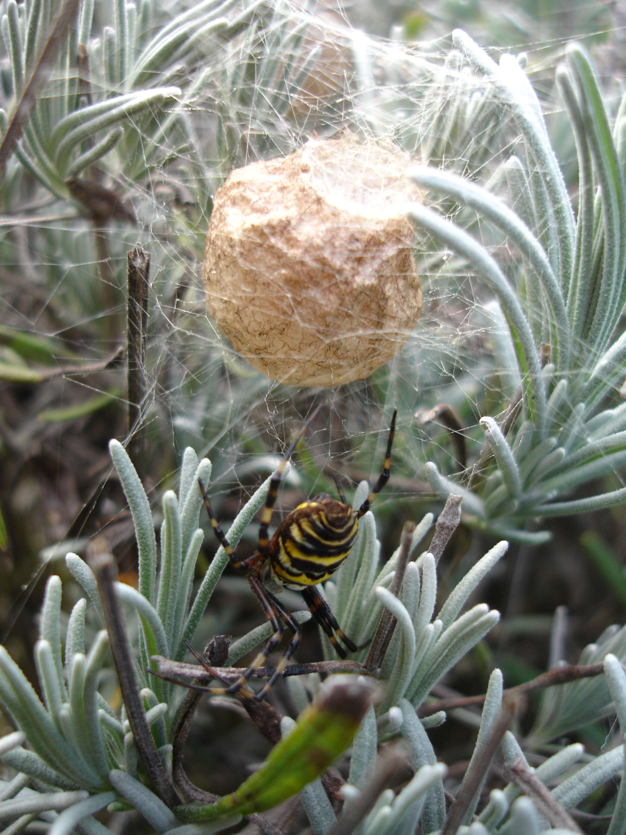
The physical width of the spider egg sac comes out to 0.9 inches.
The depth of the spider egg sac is 2.7 inches.
